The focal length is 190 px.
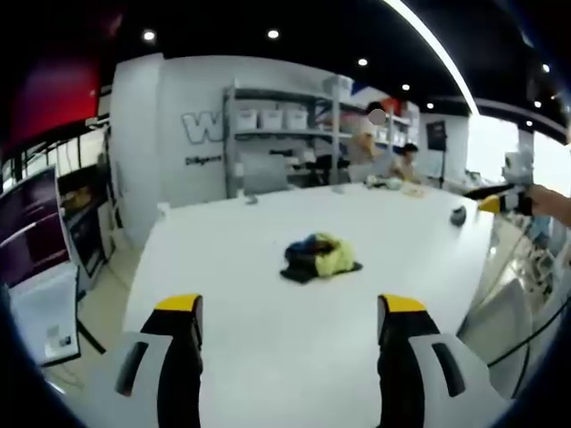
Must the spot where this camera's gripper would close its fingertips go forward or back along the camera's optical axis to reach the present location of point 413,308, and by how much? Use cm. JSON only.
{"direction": "back", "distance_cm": 4.6}

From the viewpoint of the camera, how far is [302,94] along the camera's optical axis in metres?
2.249

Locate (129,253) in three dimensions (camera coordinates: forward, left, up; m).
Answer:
(1.844, 2.158, -0.527)

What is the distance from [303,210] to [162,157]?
2.374 metres

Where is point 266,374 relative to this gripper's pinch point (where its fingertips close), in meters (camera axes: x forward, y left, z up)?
(0.101, 0.036, -0.210)

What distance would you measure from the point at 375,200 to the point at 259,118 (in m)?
1.871

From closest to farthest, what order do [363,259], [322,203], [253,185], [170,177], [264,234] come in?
1. [363,259]
2. [264,234]
3. [322,203]
4. [253,185]
5. [170,177]

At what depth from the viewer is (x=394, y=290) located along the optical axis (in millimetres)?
400

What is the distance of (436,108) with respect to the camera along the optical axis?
3.518 metres

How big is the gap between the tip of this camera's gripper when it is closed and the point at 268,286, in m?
0.342

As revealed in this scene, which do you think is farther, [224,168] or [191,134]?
[224,168]

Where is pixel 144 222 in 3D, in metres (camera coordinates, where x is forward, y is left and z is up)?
(2.097, 2.050, -0.111)

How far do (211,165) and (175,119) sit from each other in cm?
91.9

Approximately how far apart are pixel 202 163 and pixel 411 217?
8.671 feet

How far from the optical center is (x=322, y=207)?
981 mm

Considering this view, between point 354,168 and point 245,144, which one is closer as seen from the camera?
point 354,168

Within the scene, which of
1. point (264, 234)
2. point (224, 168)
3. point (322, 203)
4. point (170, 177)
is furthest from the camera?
point (224, 168)

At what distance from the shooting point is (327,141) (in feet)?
10.728

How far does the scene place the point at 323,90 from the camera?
9.214 feet

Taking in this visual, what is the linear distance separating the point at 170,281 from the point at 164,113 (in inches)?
105.13

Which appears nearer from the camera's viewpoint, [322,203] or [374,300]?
[374,300]

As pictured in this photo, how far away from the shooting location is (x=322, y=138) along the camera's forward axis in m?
3.225

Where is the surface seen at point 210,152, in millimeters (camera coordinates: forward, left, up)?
(2509, 1169, 902)

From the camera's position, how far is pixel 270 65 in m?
2.431

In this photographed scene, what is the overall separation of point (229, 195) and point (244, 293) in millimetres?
2517

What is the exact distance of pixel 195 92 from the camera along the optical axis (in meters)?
2.097

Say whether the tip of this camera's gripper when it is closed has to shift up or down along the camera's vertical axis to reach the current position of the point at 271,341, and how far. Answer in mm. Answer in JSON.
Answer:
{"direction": "down", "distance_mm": 183}
